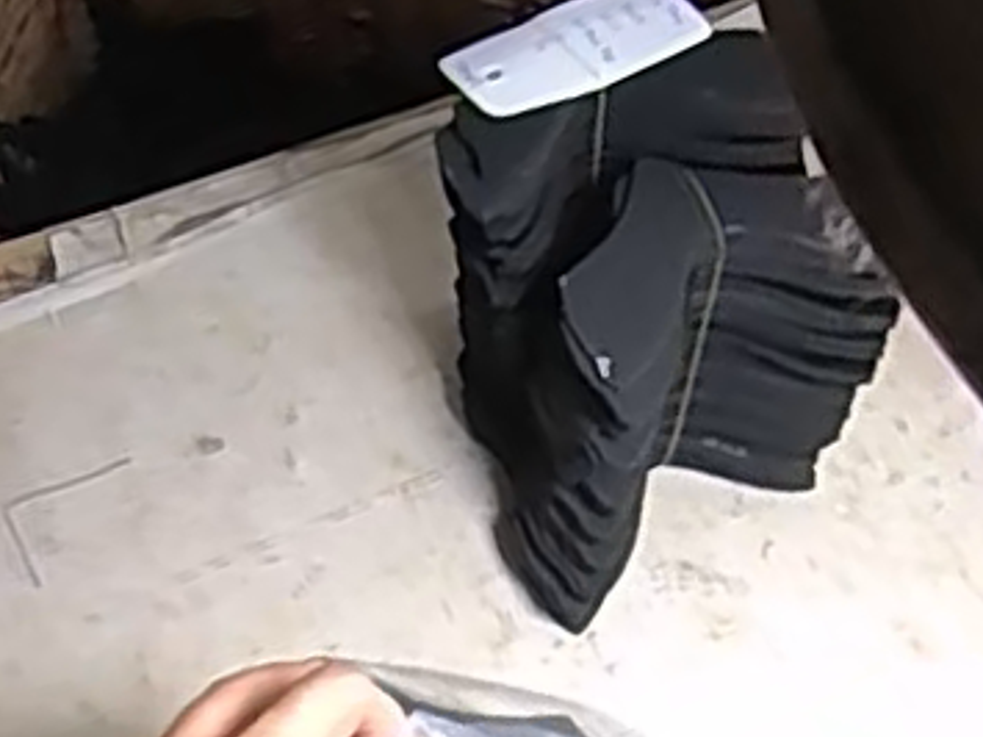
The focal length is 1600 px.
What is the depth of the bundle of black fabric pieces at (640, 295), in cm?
64.9
